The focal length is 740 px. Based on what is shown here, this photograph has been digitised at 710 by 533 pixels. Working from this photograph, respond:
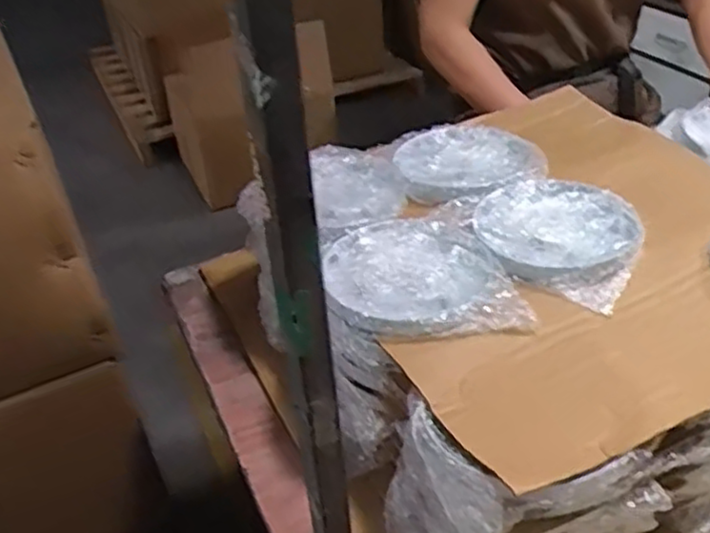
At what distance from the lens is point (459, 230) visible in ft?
2.04

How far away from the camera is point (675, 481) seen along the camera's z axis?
49.2cm

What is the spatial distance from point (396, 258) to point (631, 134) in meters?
0.33

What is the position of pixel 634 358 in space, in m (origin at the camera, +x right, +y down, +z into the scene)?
(0.194, 0.064, 0.509)

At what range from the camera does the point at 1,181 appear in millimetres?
695

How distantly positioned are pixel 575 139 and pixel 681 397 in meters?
0.38

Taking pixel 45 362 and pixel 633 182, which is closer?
pixel 633 182

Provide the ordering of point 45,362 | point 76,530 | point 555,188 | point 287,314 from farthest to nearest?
1. point 76,530
2. point 45,362
3. point 555,188
4. point 287,314

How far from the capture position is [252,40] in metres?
0.29

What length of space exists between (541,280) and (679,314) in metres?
0.10

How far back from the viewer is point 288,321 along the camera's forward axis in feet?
1.26

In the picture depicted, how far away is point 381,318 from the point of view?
1.759 feet

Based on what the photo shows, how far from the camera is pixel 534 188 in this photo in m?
0.67

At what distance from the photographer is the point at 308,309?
383mm

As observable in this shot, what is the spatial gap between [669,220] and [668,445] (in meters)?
0.27

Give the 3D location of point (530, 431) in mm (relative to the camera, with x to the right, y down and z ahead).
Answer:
(111, 104, 462)

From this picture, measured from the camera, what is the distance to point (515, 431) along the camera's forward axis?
463mm

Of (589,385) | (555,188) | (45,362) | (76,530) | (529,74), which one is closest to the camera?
(589,385)

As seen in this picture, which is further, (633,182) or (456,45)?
(456,45)

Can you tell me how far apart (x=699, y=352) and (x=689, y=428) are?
2.51 inches

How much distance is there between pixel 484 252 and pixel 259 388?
0.838 feet

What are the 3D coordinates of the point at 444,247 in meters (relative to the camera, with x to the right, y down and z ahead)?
(0.074, -0.016, 0.607)

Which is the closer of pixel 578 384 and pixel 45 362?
pixel 578 384
